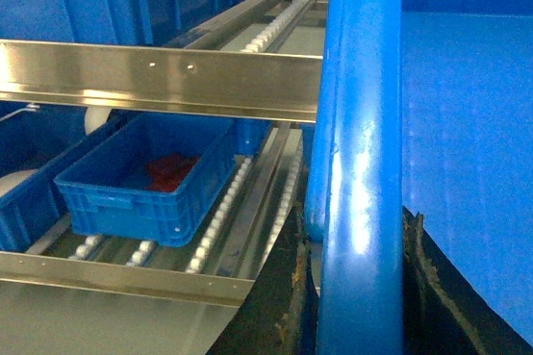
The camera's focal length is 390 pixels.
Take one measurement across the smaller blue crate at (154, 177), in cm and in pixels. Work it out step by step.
Real size ≈ 41.0 cm
Endpoints: (67, 170), (224, 184)
Size in pixels = √((224 − 67)² + (184 − 170)²) = 158 px
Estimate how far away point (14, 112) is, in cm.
120.4
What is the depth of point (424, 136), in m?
0.256
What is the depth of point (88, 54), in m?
0.528
